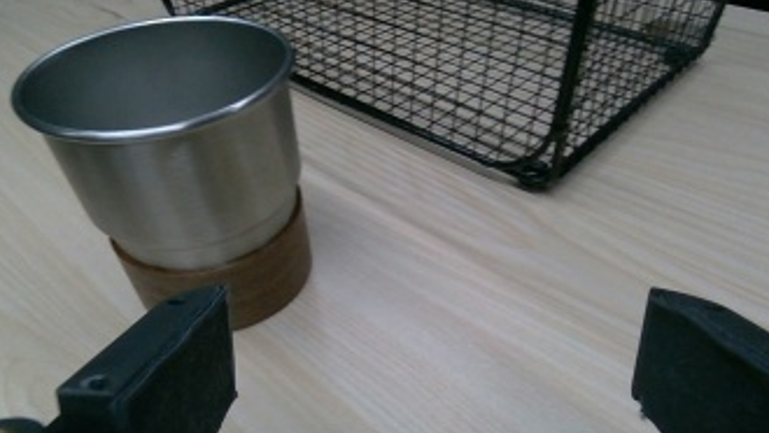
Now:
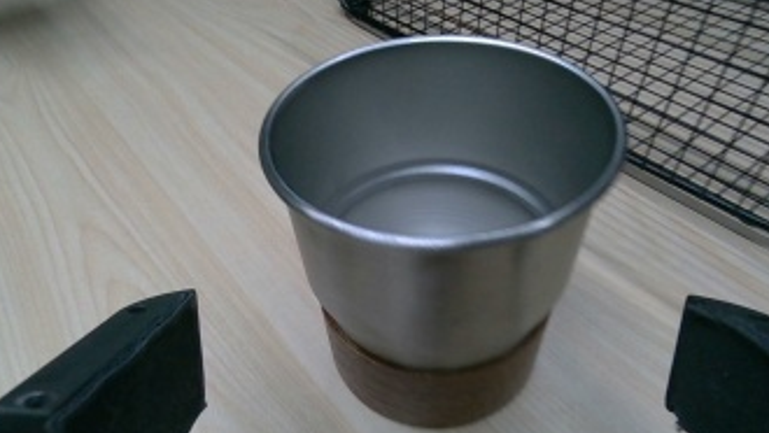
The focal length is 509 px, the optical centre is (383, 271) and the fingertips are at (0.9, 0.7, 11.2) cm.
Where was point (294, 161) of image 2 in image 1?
[58, 117]
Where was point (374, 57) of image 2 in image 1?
[118, 38]
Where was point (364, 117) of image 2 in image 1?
[123, 88]
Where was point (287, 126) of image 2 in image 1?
[45, 89]
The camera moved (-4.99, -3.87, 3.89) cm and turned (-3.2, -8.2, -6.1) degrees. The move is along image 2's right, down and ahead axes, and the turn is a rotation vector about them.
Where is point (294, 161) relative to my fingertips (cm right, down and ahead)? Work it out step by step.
Match in image 1: (58, 117)
Lens distortion: small
Without the rotation = (58, 117) rotated by (3.2, 8.2, 6.1) degrees = (165, 70)
Parallax in x = 165 - 294 = -129 px
Pixels from centre = 165 - 383 = -218 px
Depth = (focal length * move right - pixels from centre * move ahead) / parallax = (509 * (-4.99) - (-218) * 3.89) / (-129) = (-2539.91 - (-848.02)) / (-129) = -1691.89 / (-129) = 13.1 cm
Right of the camera = (x - centre x) * depth / focal length = (294 - 383) * 13.1 / 509 = -2.3 cm
Down from the camera = (y - centre y) * depth / focal length = (161 - 271) * 13.1 / 509 = -2.8 cm
From the fingertips = (right, down, depth) - fingertips = (-2.3, -2.8, 13.1) - (0.9, 0.7, 11.2) = (-3.2, -3.5, 1.9) cm
Is that point where the fingertips would close? no
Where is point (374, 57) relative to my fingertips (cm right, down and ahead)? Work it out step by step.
Match in image 1: (118, 38)
Lens distortion: small
Without the rotation = (118, 38) rotated by (3.2, 8.2, 6.1) degrees = (225, -5)
Parallax in x = 225 - 374 = -149 px
Pixels from centre = 225 - 383 = -158 px
Depth = (focal length * move right - pixels from centre * move ahead) / parallax = (509 * (-4.99) - (-158) * 3.89) / (-149) = (-2539.91 - (-614.62)) / (-149) = -1925.29 / (-149) = 12.9 cm
Right of the camera = (x - centre x) * depth / focal length = (374 - 383) * 12.9 / 509 = -0.2 cm
Down from the camera = (y - centre y) * depth / focal length = (57 - 271) * 12.9 / 509 = -5.4 cm
From the fingertips = (right, down, depth) - fingertips = (-0.2, -5.4, 12.9) - (0.9, 0.7, 11.2) = (-1.1, -6.1, 1.7) cm
Is that point where the fingertips would close? no
